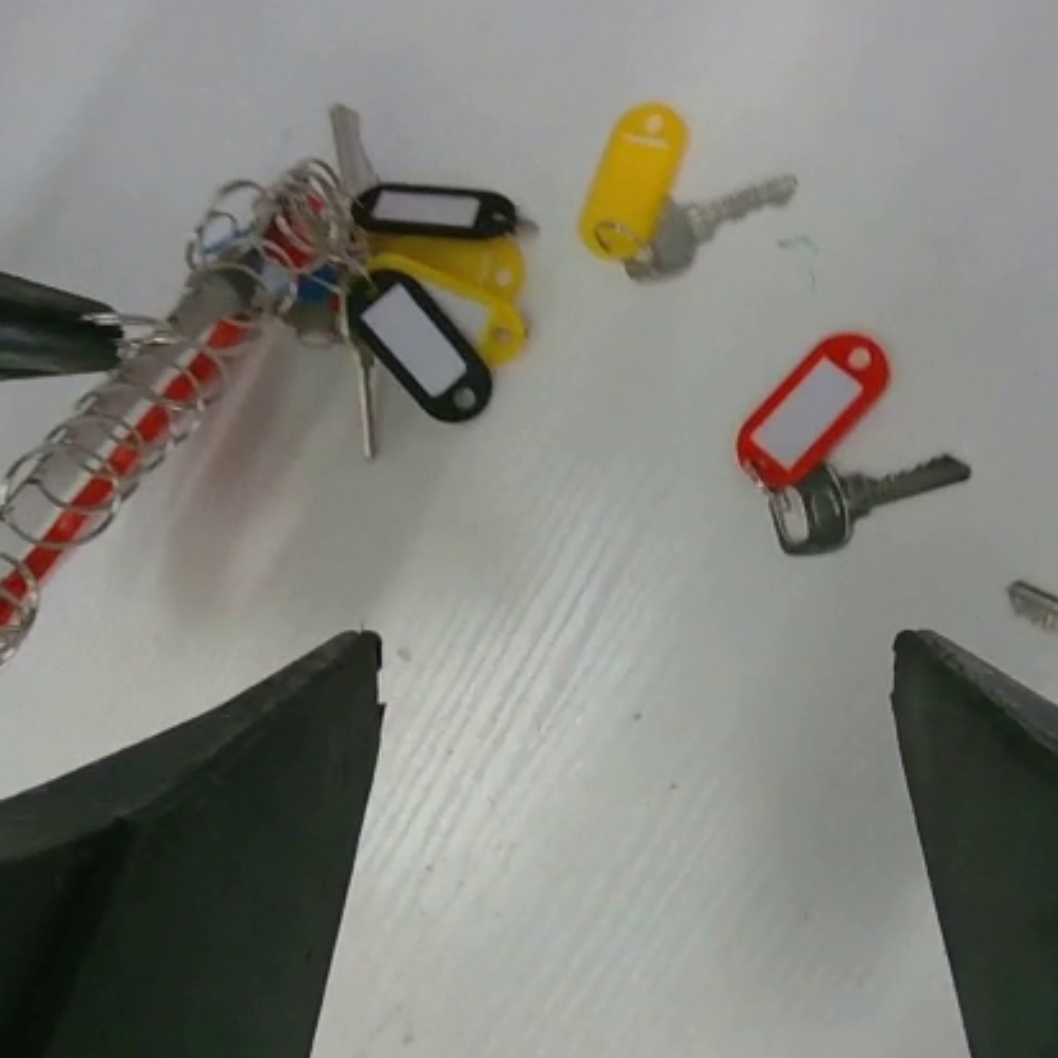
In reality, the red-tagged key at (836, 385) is 2.2 centimeters wide.
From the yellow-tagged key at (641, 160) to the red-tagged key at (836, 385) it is 8.7 centimeters.
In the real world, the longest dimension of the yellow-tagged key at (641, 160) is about 4.9 centimeters.
